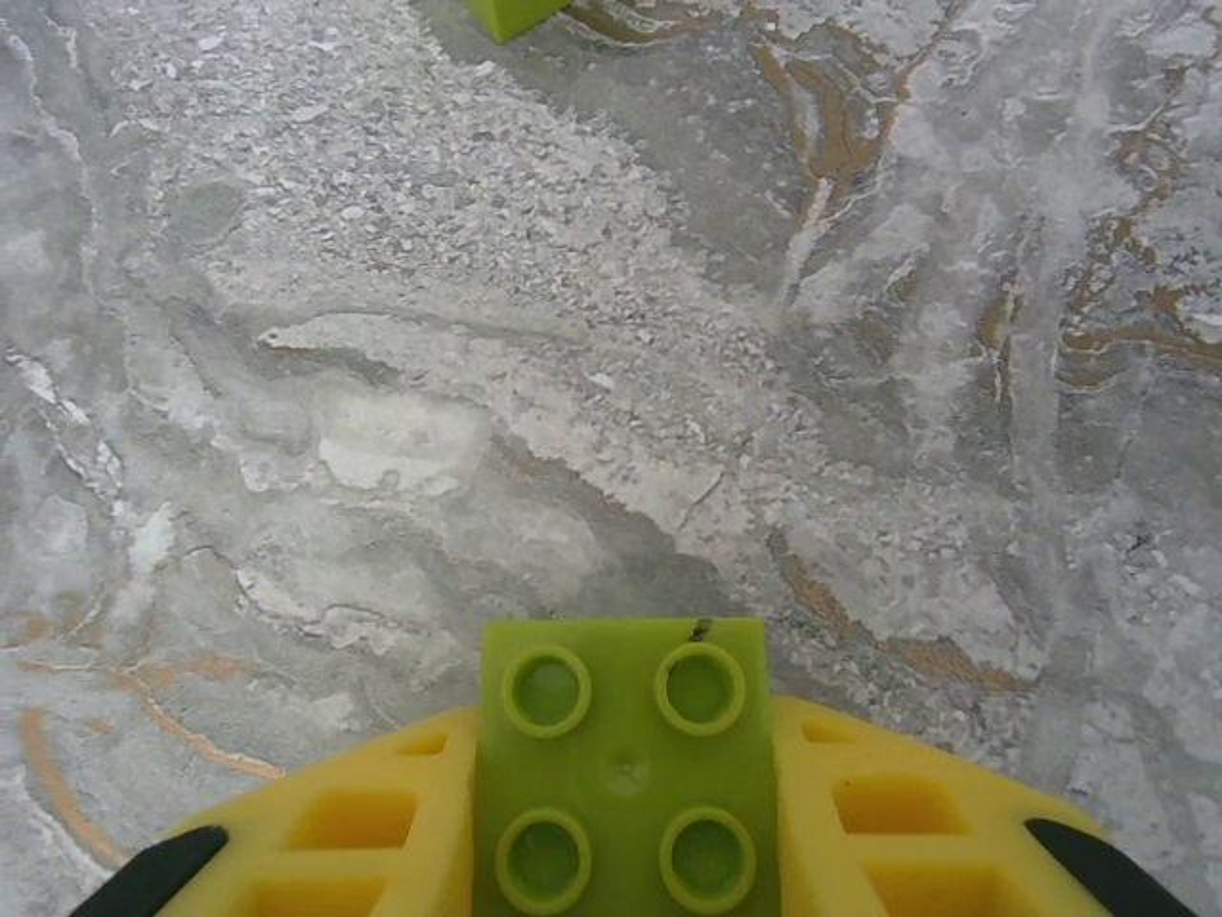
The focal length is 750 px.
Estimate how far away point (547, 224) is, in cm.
11.6
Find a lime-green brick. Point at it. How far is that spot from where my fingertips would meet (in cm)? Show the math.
Where the fingertips would meet: at (621, 741), depth: about 9.3 cm
Lime-green brick: at (625, 791), depth: about 7.6 cm
Forward = object depth - fingertip depth = 7.6 - 9.3 = -1.7 cm
Right of the fingertips: about 0.0 cm
Down from the fingertips: about -0.1 cm
Total distance = sqrt(forward^2 + right^2 + down^2) = sqrt((-1.7)^2 + 0.0^2 + (-0.1)^2) = 1.7 cm
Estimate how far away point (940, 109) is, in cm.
12.0
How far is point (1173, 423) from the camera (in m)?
0.107
